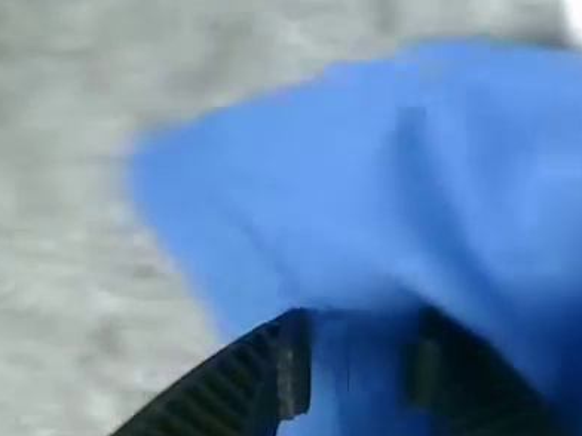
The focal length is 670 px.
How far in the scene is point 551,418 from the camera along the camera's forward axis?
0.097 meters

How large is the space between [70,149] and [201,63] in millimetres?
33

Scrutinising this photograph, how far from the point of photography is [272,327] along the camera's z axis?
0.415 ft

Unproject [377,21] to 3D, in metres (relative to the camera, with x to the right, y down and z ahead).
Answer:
(0.015, -0.035, 0.118)

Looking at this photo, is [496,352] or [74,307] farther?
[74,307]

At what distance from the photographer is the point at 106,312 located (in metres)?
0.158

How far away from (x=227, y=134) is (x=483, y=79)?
0.049 meters

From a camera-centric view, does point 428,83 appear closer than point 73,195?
Yes

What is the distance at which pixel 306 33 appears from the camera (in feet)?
0.397

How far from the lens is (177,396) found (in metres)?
0.105

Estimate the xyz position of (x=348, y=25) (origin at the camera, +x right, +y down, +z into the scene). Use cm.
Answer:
(1.0, -3.4, 11.9)

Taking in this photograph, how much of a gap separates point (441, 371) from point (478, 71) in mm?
52

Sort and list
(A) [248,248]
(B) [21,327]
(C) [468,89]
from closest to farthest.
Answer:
(C) [468,89], (A) [248,248], (B) [21,327]

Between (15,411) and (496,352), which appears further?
(15,411)

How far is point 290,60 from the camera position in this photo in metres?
0.124

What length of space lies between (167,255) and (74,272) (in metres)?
0.022

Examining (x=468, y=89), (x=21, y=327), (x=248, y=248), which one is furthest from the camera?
(x=21, y=327)

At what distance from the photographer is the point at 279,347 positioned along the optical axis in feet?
0.397

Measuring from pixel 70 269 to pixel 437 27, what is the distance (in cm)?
9.4

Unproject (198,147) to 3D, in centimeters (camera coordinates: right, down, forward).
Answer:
(-1.8, -1.4, 13.5)

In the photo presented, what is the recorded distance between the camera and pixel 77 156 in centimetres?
13.9

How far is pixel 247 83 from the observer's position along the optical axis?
0.417ft

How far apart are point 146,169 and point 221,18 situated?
35 mm
